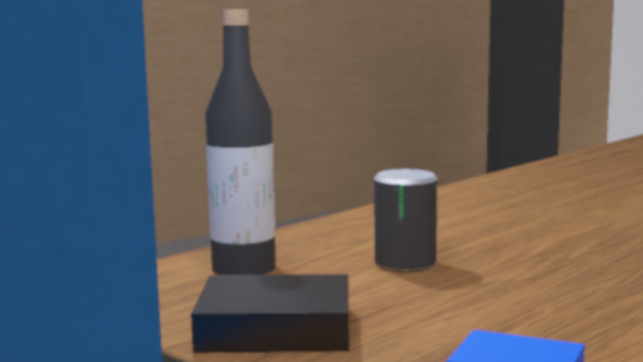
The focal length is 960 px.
Input: The bottle at pixel 240,160 and the box at pixel 271,313: which of them is farther from the lens? Use a full sentence.
Output: Of the two, the bottle at pixel 240,160 and the box at pixel 271,313, the farther is the bottle.
Input: Range to point 637,258, in inches? No need to be exact. Use a full sentence.
Output: Relative to the camera, point 637,258 sits at a depth of 45 inches.
Input: So how far away from us is the can at pixel 405,219 in this picture, in inches? No need to be exact. Use a full sentence.
Output: In this image, the depth of the can at pixel 405,219 is roughly 43 inches.
Input: Is point 622,184 less than 30 inches out from the lens? True or false?
Output: False
Input: How far does point 217,296 lie from the point of view of this shot, in inches? No need to be exact. Tell me briefly.
Output: The camera is separated from point 217,296 by 36 inches.
Input: is point 230,161 further away than 56 inches from cam
True or false?
Output: False
Input: Which one is more in the foreground, point 402,201 or point 281,235? Use a full sentence.
Output: Of point 281,235 and point 402,201, the one nearer the lens is point 402,201.
Input: i need the depth for point 236,36
[inches] No need to be exact. Tell me briefly.
Output: The camera sees point 236,36 at a depth of 42 inches.
